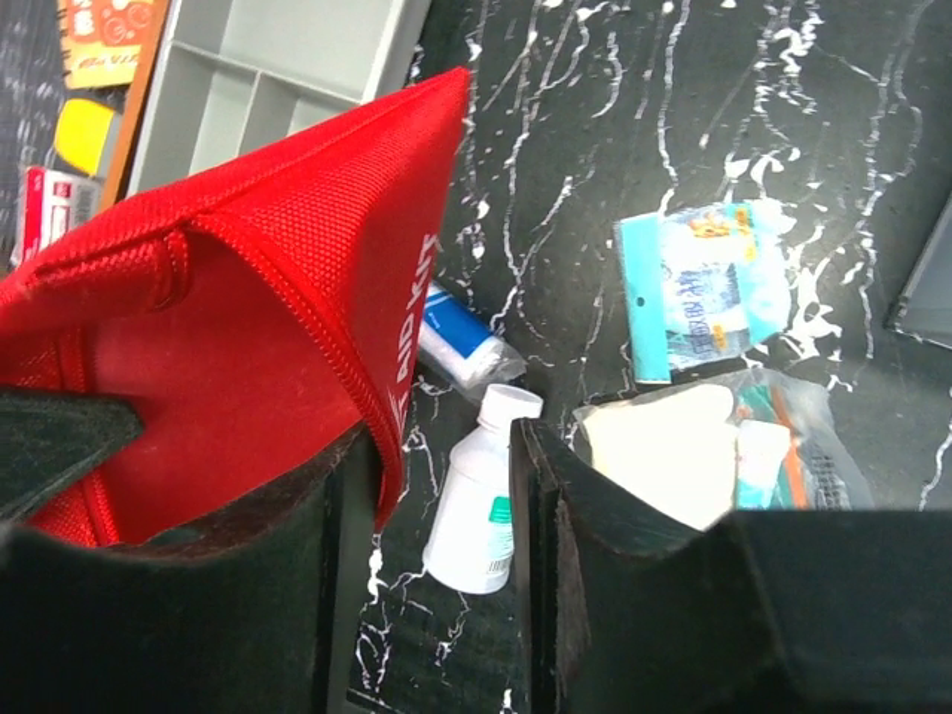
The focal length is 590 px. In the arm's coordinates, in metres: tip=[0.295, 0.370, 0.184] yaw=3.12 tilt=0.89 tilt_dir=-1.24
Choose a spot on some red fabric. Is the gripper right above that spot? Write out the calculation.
Red fabric: pixel (246, 296)
Going straight down, the gripper lands at: (579, 377)
Error right in the image ≈ -0.039 m
Error up in the image ≈ 0.032 m
Image right, in the arm's axes = (cos(yaw), sin(yaw)) = (cos(3.12), sin(3.12)) = (-1.000, 0.022)
Image up, in the arm's axes = (-sin(yaw), cos(yaw)) = (-0.022, -1.000)
Move = error right × image right + error up × image up = -0.039 × (-1.000, 0.022) + 0.032 × (-0.022, -1.000) = (0.038, -0.033) m
New position = tip + move = (0.295, 0.370) + (0.038, -0.033) = (0.333, 0.337) m
Distance to move = √(0.038² + (-0.033)²) = 0.050 m
Lined up (within 0.02 m)? 0.050 ≥ 0.02, so no
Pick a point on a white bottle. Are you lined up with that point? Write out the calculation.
White bottle: pixel (467, 554)
Going straight down, the gripper lands at: (579, 377)
Error right in the image ≈ -0.044 m
Error up in the image ≈ -0.084 m
Image right, in the arm's axes = (cos(yaw), sin(yaw)) = (cos(3.12), sin(3.12)) = (-1.000, 0.022)
Image up, in the arm's axes = (-sin(yaw), cos(yaw)) = (-0.022, -1.000)
Move = error right × image right + error up × image up = -0.044 × (-1.000, 0.022) + (-0.084) × (-0.022, -1.000) = (0.046, 0.083) m
New position = tip + move = (0.295, 0.370) + (0.046, 0.083) = (0.341, 0.453) m
Distance to move = √(0.046² + 0.083²) = 0.095 m
Lined up (within 0.02 m)? 0.095 ≥ 0.02, so no
